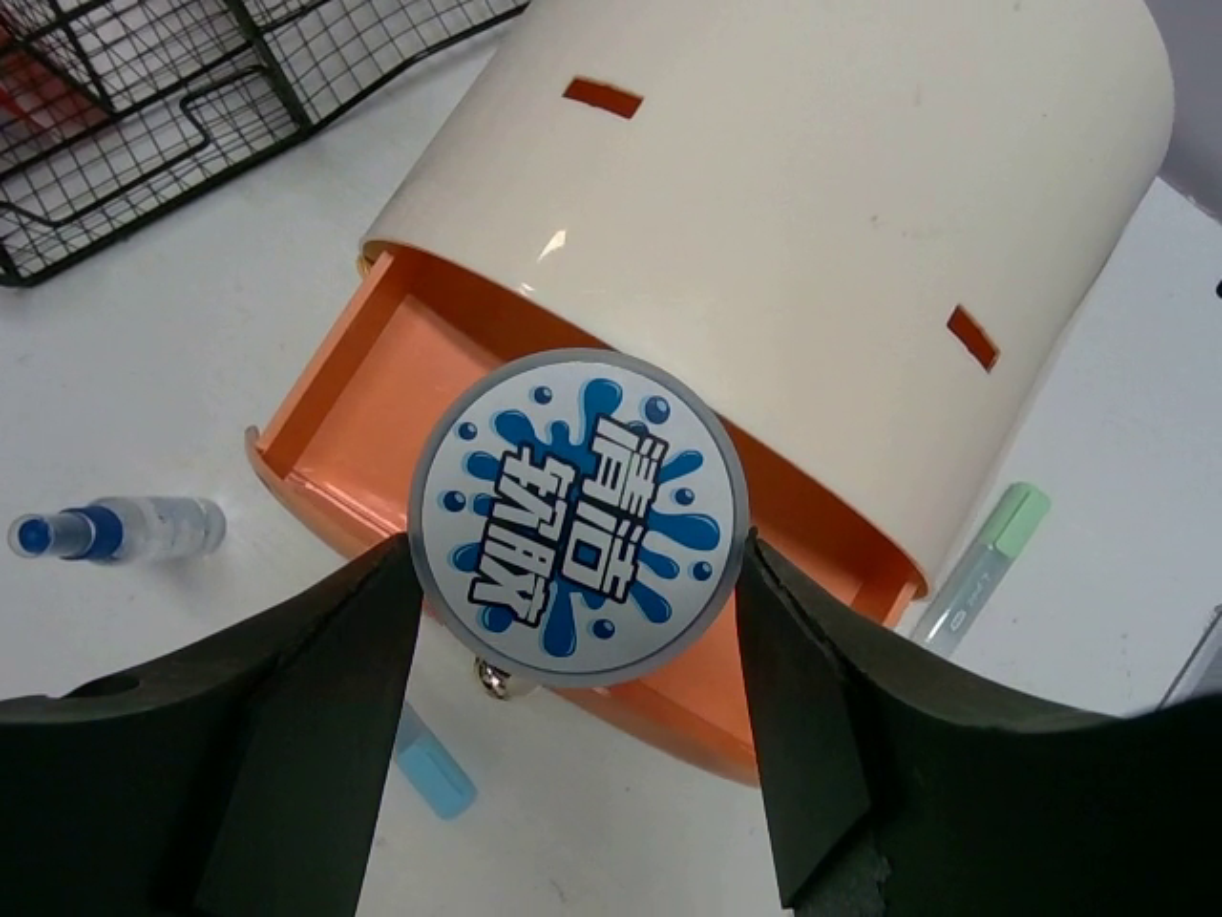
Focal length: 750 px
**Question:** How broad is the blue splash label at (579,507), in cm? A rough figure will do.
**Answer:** 6 cm

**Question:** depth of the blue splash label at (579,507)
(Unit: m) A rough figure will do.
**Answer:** 0.14 m

